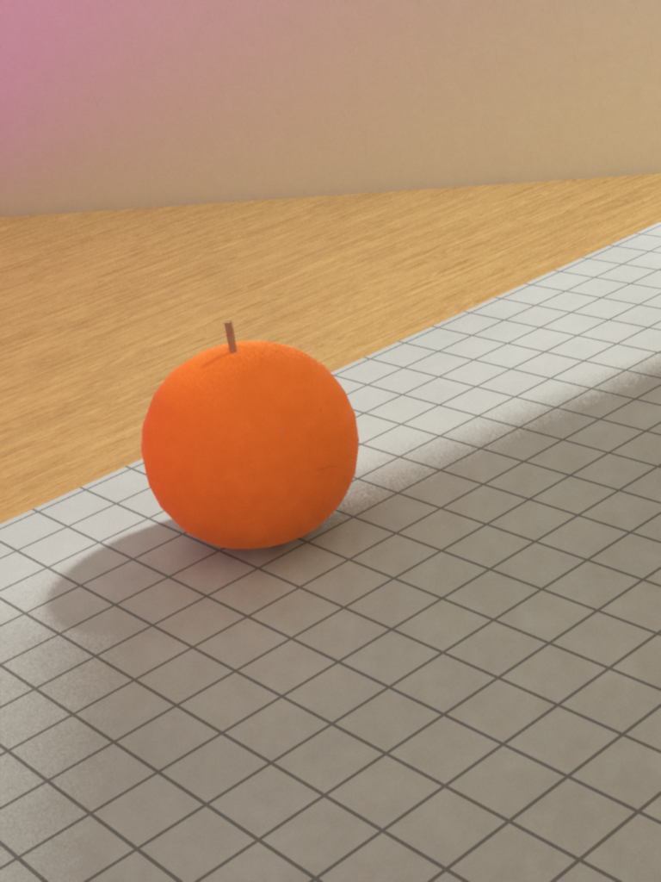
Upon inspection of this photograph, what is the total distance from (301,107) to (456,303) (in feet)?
3.385

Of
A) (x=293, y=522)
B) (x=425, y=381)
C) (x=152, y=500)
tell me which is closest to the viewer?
(x=293, y=522)

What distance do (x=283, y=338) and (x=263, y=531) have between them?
2251mm

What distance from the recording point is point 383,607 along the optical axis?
42.8 cm

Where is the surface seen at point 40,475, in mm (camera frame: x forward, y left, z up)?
(2266, 457, -53)

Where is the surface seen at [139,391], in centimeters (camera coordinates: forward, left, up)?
(254.1, 33.6, 8.7)

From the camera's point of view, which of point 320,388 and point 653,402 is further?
point 653,402

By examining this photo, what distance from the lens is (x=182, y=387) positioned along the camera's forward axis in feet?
1.476

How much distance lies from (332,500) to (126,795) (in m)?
0.128

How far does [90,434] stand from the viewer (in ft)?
7.840

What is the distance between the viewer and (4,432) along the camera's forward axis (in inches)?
96.59

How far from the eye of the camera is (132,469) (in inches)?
21.57

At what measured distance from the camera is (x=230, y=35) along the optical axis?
350.8 centimetres

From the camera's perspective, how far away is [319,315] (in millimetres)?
2775

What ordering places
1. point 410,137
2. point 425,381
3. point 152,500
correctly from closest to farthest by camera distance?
point 152,500 → point 425,381 → point 410,137

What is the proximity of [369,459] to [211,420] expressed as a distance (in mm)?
102

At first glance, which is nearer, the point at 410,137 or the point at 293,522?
the point at 293,522

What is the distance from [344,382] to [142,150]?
3.229 meters

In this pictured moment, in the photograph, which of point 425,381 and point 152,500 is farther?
point 425,381

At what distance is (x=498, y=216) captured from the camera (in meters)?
3.220

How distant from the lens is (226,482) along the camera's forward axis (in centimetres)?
43.8

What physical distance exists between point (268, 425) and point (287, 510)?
0.028 meters

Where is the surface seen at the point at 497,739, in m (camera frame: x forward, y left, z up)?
(0.362, -0.042, -0.075)
